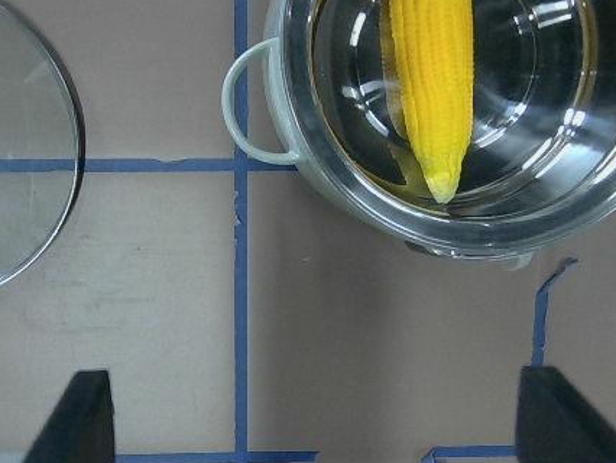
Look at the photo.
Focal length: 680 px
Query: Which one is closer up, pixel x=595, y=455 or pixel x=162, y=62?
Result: pixel x=595, y=455
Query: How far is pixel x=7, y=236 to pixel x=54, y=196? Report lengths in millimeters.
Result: 45 millimetres
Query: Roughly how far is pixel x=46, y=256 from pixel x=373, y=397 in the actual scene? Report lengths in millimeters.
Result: 272 millimetres
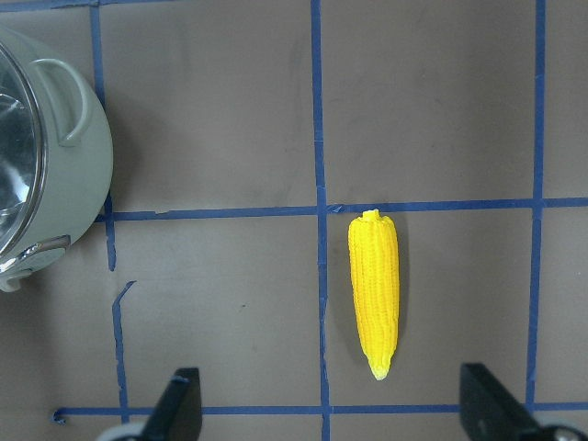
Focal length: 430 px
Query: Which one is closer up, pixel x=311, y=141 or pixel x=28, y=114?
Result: pixel x=28, y=114
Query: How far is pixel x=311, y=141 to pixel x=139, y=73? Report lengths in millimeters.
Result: 199 millimetres
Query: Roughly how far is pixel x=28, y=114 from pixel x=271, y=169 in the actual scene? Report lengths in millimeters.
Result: 226 millimetres
